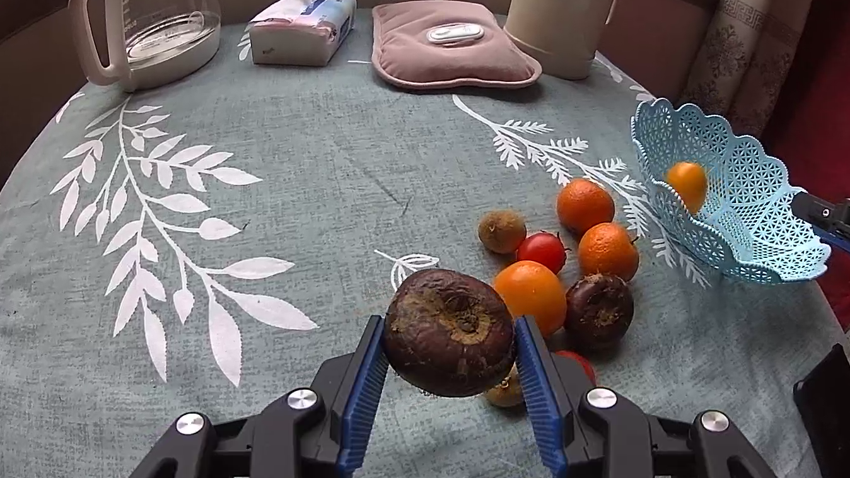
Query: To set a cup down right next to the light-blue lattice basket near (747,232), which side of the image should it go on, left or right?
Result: right
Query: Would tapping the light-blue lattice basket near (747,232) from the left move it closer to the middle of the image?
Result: no
